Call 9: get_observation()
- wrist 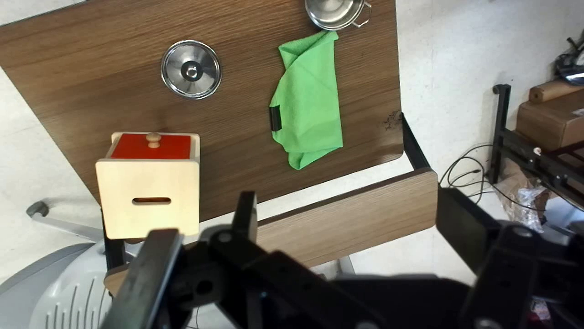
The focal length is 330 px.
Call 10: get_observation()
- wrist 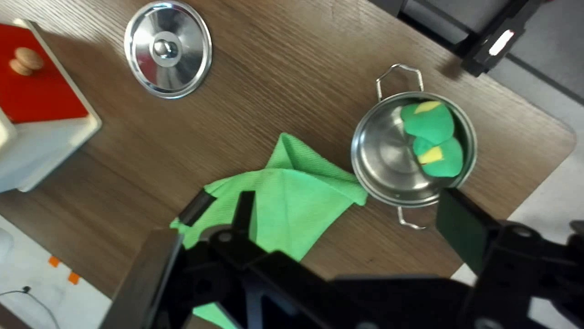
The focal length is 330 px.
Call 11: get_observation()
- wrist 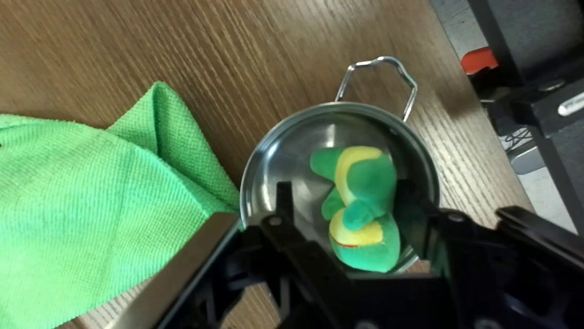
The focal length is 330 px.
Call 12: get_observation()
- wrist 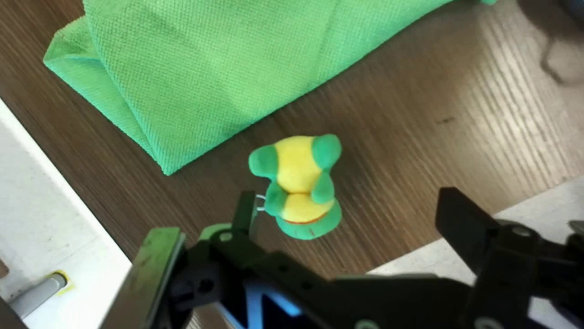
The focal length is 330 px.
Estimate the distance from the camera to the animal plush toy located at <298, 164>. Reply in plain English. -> From the lens, the animal plush toy located at <298, 164> is about 0.172 m away.
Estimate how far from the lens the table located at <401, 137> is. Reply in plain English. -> The camera is separated from the table located at <401, 137> by 0.209 m.
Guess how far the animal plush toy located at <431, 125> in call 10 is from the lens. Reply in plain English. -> Along the camera's viewing axis, the animal plush toy located at <431, 125> in call 10 is 0.275 m out.
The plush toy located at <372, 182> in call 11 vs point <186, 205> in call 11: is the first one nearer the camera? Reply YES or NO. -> YES.
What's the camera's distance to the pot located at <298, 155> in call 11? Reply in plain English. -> The pot located at <298, 155> in call 11 lies at roughly 0.187 m from the camera.
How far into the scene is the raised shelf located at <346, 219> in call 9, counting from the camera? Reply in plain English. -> Relative to the camera, the raised shelf located at <346, 219> in call 9 sits at a depth of 0.611 m.
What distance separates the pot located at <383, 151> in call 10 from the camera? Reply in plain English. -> Relative to the camera, the pot located at <383, 151> in call 10 sits at a depth of 0.321 m.
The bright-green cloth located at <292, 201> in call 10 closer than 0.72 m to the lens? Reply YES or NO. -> YES.
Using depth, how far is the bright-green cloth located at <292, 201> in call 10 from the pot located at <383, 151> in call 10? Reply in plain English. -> The bright-green cloth located at <292, 201> in call 10 and the pot located at <383, 151> in call 10 are 0.103 m apart.
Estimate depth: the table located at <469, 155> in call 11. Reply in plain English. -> The depth of the table located at <469, 155> in call 11 is 0.194 m.
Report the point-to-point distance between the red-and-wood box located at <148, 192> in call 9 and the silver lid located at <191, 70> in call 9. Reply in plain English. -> Taking depth into account, the red-and-wood box located at <148, 192> in call 9 and the silver lid located at <191, 70> in call 9 are 0.213 m apart.
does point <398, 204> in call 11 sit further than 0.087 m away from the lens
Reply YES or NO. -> YES.
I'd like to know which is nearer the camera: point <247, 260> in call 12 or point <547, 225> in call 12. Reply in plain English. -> Of point <547, 225> in call 12 and point <247, 260> in call 12, the one nearer the lens is point <247, 260> in call 12.
